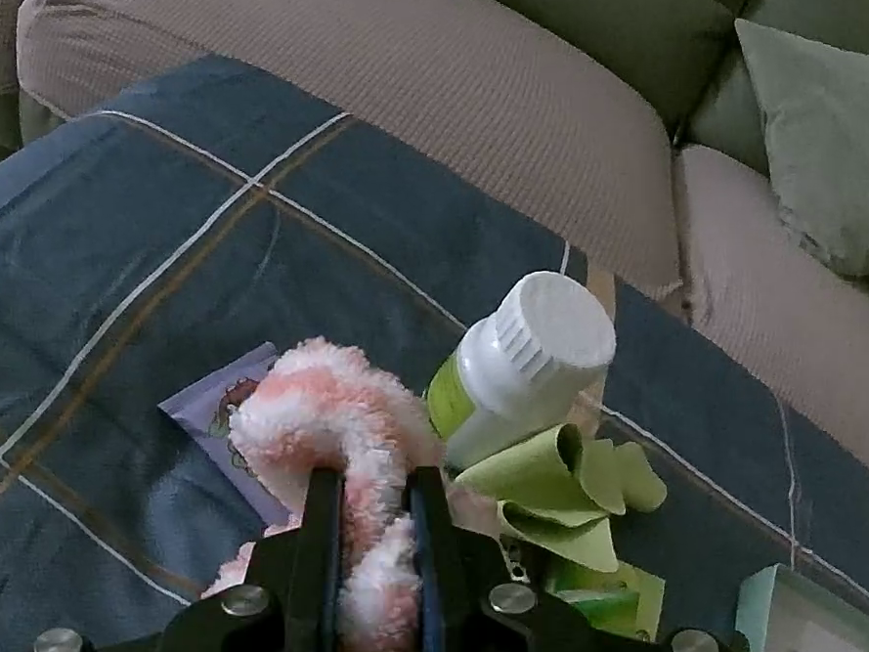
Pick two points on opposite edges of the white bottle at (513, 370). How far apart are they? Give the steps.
Physical span: about 5.6 cm
Opposite edges: (471, 327), (562, 421)
Span in the image = sqrt((562 - 471)^2 + (421 - 327)^2) = 131 px
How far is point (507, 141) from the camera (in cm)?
51.8
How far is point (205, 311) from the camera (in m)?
0.275
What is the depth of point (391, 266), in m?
0.346
